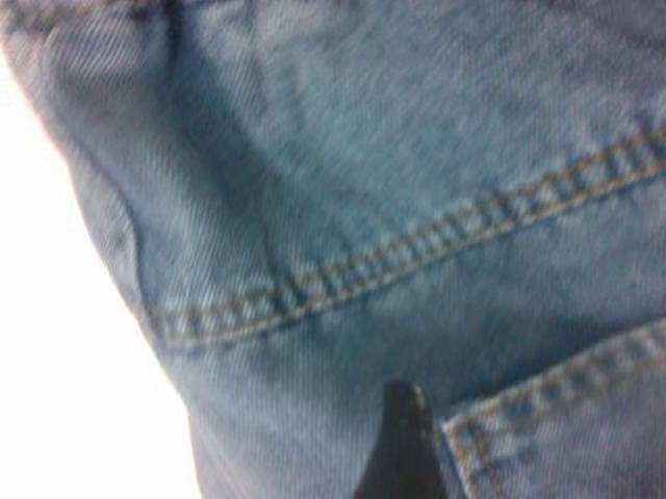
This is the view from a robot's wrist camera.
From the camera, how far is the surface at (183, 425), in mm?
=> 223 mm or so.
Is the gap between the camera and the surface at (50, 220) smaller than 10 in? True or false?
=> True.
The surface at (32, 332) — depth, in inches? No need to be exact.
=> It's about 9 in away.
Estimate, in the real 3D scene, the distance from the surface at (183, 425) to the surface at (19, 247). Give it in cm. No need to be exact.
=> approx 8 cm
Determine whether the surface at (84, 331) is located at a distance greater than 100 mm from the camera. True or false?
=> True.
